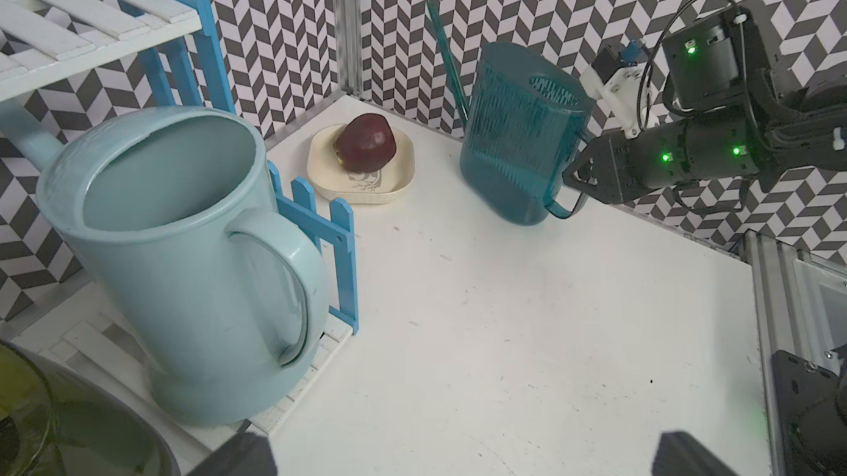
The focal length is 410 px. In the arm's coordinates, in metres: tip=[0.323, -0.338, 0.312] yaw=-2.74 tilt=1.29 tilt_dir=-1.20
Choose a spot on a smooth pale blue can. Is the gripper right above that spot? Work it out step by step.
Smooth pale blue can: pixel (155, 194)
Where the gripper would land: below the picture
Offset right in the picture ≈ -0.151 m
Offset up in the picture ≈ 0.142 m
Picture right, in the arm's axes = (cos(yaw), sin(yaw)) = (cos(-2.74), sin(-2.74)) = (-0.920, -0.391)
Picture up, in the arm's axes = (-sin(yaw), cos(yaw)) = (0.391, -0.920)
Move = offset right · picture right + offset up · picture up = -0.151 · (-0.920, -0.391) + 0.142 · (0.391, -0.920) = (0.194, -0.072) m
Target = tip + move = (0.323, -0.338) + (0.194, -0.072) = (0.517, -0.410) m
Length of the move = √(0.194² + (-0.072)²) = 0.207 m
Lined up (within 0.02 m)? 0.207 ≥ 0.02, so no
